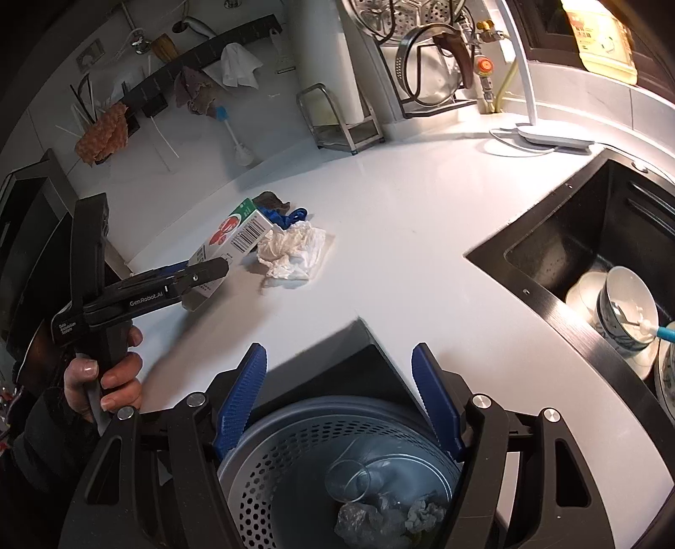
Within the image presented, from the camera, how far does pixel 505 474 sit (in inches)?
3.18

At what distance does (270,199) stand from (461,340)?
321 millimetres

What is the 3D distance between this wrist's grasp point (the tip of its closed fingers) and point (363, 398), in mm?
97

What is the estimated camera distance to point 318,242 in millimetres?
265

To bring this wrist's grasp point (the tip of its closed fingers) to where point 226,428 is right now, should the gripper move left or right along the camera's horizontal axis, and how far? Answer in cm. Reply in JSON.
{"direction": "left", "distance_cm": 3.7}

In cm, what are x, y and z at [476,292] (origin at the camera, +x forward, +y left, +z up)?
(16.1, -9.5, -0.3)

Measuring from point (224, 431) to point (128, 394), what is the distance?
0.647 ft

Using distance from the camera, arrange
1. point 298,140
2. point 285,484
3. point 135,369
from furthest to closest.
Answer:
point 298,140 > point 285,484 > point 135,369

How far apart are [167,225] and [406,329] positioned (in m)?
0.700

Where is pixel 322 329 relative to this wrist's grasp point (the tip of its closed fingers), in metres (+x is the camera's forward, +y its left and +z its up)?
(0.063, 0.013, 0.006)

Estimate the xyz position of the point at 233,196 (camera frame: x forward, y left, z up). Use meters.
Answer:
(0.622, 0.282, 0.244)

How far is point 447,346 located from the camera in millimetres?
145

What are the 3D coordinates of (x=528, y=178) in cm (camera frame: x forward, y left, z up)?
(22.6, -22.3, 12.9)

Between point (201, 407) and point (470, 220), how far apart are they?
242mm

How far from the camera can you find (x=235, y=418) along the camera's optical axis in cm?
7.8

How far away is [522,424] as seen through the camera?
0.065 meters

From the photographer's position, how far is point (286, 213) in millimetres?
375

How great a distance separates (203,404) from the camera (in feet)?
0.230

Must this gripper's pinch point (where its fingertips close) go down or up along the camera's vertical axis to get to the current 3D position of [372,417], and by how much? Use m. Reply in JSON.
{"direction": "down", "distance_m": 0.075}

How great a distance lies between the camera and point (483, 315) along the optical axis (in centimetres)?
14.8

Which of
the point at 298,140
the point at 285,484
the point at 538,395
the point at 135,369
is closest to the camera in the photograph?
the point at 538,395

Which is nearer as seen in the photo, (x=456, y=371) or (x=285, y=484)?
(x=456, y=371)

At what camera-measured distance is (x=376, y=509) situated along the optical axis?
26.5 cm

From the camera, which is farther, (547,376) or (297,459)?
(297,459)

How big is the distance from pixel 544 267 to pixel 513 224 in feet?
0.189

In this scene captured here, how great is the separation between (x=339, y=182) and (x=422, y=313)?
29.4 cm

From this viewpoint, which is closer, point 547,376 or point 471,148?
point 547,376
